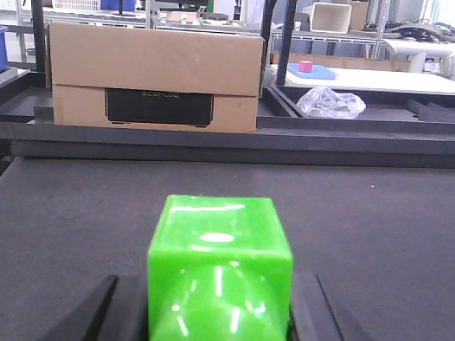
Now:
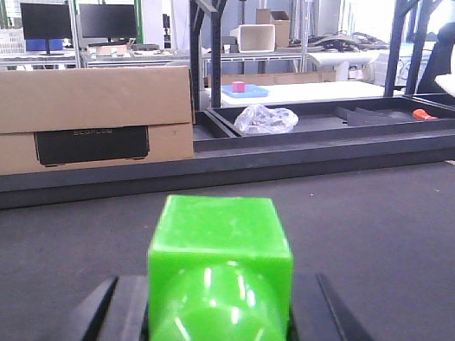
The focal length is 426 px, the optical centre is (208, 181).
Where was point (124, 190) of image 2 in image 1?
[183, 156]
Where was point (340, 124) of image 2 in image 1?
[410, 117]
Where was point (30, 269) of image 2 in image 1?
[89, 218]
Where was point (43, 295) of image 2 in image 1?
[100, 244]
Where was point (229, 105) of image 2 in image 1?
[294, 84]
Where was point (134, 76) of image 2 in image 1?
[208, 43]
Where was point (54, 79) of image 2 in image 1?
[130, 37]
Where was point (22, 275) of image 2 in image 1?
[81, 222]
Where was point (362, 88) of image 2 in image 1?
[437, 83]
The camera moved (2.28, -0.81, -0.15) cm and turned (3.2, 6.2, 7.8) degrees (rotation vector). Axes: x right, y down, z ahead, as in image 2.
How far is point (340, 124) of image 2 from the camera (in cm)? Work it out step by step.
Same point in image 1: (410, 117)
Lens distortion: small
With the camera's turn undone = (410, 117) rotated by (-3.2, -6.2, -7.8) degrees = (347, 121)
Shift in x = 347 − 340 = 7 px, too small to triangulate
Estimated depth ≈ 181.2 cm
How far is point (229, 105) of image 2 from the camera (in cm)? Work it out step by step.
Same point in image 1: (294, 84)
Lens distortion: small
With the camera's turn undone = (294, 84) rotated by (-3.2, -6.2, -7.8) degrees = (234, 102)
Shift in x = 234 − 229 = 5 px, too small to triangulate
Estimated depth ≈ 200.7 cm
